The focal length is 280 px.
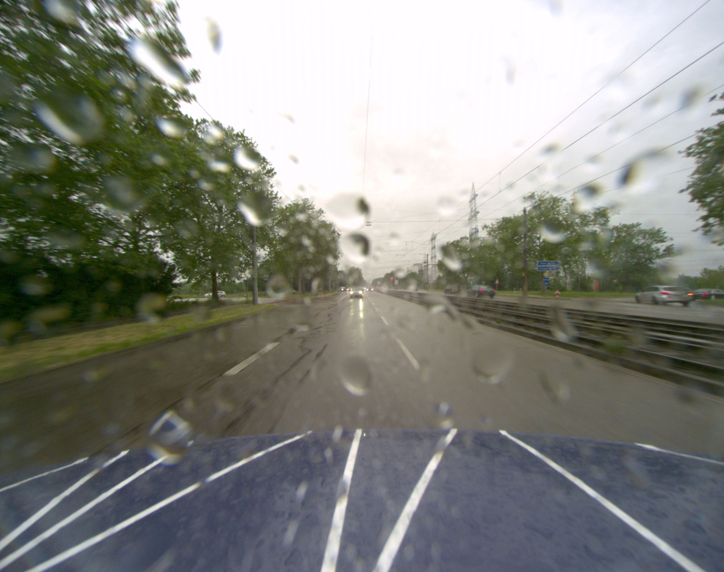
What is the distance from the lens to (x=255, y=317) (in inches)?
658

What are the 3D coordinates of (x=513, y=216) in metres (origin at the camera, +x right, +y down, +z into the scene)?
(22.21, -10.15, 41.50)

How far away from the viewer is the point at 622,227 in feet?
194

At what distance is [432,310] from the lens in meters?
17.2

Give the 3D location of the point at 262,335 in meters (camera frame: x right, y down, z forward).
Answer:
(-3.55, 1.77, 9.95)

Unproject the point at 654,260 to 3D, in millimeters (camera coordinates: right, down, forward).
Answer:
(62411, -5464, 60571)

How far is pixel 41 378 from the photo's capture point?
5.31 meters

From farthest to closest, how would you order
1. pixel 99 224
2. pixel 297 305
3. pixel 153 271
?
pixel 297 305
pixel 153 271
pixel 99 224

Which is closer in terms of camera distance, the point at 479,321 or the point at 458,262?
the point at 479,321

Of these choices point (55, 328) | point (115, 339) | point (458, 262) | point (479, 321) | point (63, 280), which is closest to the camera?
point (115, 339)

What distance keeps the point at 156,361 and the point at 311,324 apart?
6.49m

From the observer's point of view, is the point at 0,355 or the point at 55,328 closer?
the point at 0,355

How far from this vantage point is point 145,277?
2043cm

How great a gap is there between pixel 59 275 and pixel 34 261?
6.45 ft

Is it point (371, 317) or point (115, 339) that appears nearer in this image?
point (115, 339)

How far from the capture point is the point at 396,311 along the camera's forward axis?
17.5m

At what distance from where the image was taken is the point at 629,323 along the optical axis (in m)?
10.7

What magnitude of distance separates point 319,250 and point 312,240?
105 inches

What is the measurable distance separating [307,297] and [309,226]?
13496 mm

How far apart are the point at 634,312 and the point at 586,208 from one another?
3121 centimetres

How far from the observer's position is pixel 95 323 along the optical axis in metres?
14.6

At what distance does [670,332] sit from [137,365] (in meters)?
15.4

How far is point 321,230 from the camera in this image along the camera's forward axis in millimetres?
46715
